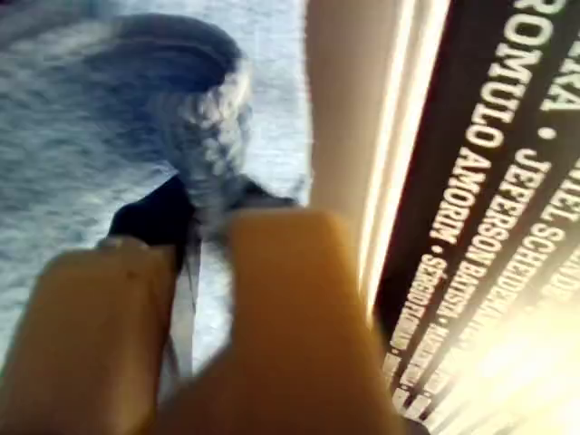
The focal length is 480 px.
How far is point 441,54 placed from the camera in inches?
14.02

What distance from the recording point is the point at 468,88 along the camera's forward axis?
0.37m

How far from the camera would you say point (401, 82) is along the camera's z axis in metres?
0.30

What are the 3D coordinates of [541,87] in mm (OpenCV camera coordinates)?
(196, -100, 343)

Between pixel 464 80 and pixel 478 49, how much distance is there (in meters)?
0.03

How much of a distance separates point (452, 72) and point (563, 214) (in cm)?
17.8

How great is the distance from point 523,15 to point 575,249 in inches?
9.98

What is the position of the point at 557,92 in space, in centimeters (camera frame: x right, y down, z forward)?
(20.7, -9.5, 34.1)

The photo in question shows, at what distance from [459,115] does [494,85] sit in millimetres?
41

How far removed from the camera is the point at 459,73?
1.192 feet

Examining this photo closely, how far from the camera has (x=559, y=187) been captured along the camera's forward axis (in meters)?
0.41

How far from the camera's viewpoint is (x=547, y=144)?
1.246ft

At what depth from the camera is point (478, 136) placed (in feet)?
1.32

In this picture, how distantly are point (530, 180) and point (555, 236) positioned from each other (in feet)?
0.26

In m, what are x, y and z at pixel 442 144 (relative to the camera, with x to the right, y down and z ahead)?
(0.155, -0.072, 0.429)

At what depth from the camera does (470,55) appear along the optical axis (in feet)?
1.14

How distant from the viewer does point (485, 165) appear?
0.43 m

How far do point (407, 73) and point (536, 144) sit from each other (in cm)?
16.2
